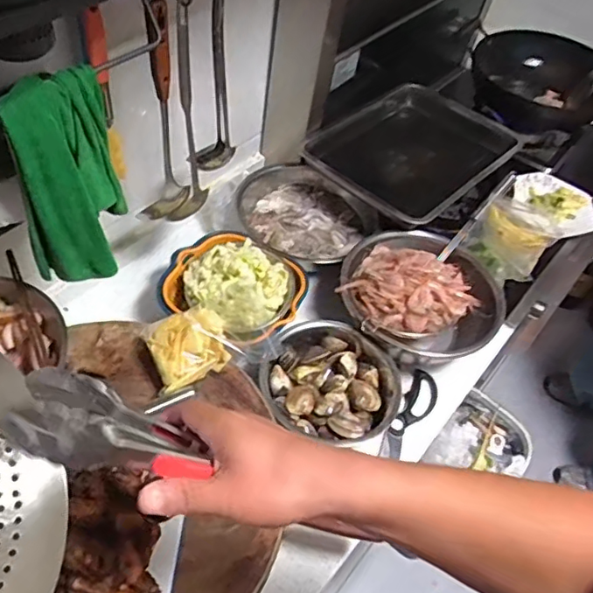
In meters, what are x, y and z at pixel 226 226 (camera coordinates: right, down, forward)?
(-0.129, -0.129, 0.996)

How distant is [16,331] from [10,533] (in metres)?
0.312

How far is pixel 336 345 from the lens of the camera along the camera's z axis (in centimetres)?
84.6

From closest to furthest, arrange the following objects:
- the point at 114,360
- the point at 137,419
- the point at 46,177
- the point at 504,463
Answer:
the point at 137,419 < the point at 46,177 < the point at 114,360 < the point at 504,463

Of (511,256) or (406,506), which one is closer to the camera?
(406,506)

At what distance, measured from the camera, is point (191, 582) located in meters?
0.597

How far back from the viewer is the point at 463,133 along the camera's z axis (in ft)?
3.820

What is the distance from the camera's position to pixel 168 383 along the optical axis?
28.57 inches

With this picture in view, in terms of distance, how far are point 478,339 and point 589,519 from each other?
1.708ft

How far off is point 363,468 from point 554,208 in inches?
37.11

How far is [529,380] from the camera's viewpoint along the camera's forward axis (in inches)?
73.88

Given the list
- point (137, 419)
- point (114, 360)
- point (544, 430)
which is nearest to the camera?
point (137, 419)

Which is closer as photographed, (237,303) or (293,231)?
(237,303)

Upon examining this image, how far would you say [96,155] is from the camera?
0.575m

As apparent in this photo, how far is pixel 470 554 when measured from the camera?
15.91 inches

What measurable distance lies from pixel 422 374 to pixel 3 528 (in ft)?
2.062

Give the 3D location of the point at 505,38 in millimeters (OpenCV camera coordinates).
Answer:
(470, -586, 1286)

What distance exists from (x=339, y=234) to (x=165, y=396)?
0.471m

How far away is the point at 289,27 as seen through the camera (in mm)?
896

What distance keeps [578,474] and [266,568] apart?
1300 mm

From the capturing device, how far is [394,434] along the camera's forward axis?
32.49 inches

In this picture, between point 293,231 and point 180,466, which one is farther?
point 293,231

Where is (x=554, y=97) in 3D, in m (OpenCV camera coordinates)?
(0.595, -0.464, 1.331)
